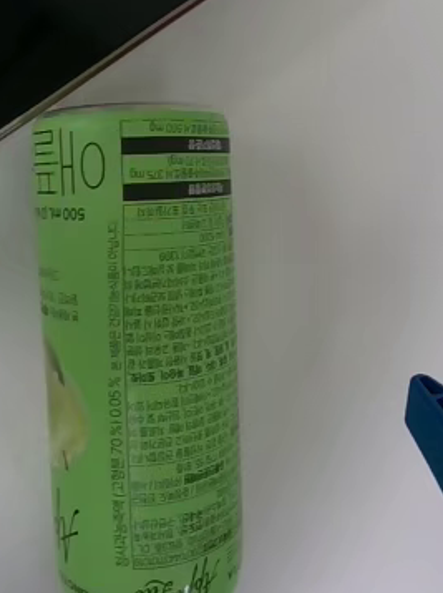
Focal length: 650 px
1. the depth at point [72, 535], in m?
0.206 m
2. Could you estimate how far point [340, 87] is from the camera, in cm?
25.9 cm
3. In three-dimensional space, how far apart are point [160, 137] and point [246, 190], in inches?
3.2 in
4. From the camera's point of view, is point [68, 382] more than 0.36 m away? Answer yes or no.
no
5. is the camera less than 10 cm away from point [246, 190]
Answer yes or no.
no
